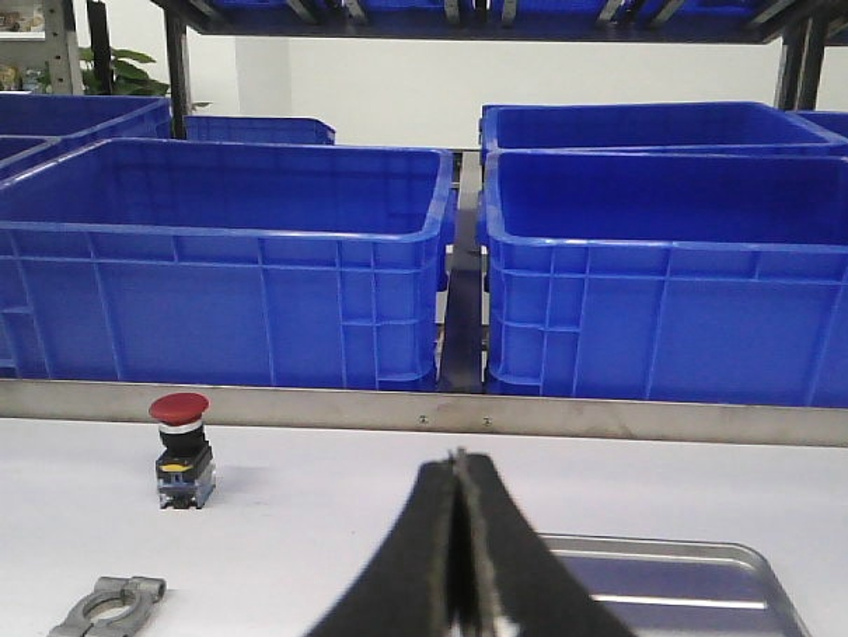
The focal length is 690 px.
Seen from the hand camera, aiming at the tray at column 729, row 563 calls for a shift down.
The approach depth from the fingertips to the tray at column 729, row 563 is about 25.7 centimetres.
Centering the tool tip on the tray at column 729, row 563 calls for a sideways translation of 17.3 centimetres right.
